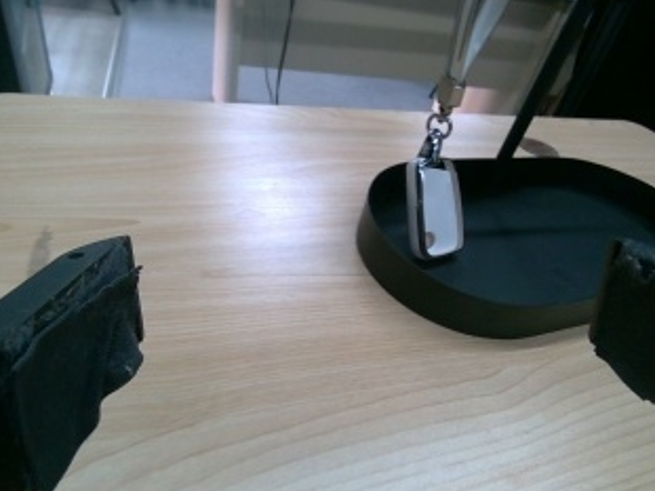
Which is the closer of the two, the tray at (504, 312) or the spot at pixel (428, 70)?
Depth-wise, of the tray at (504, 312) and the spot at pixel (428, 70), the nearer is the tray at (504, 312).
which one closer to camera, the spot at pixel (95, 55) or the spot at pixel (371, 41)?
Comparing how far the spot at pixel (95, 55) and the spot at pixel (371, 41) are from the camera, the nearer is the spot at pixel (371, 41).
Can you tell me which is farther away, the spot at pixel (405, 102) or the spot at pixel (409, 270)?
For the spot at pixel (405, 102) versus the spot at pixel (409, 270), the deeper object is the spot at pixel (405, 102).
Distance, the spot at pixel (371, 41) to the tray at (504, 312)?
The estimated distance from the tray at (504, 312) to the spot at pixel (371, 41) is 146 centimetres.
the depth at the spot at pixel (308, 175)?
The distance from the camera to the spot at pixel (308, 175) comes out to 37 centimetres.
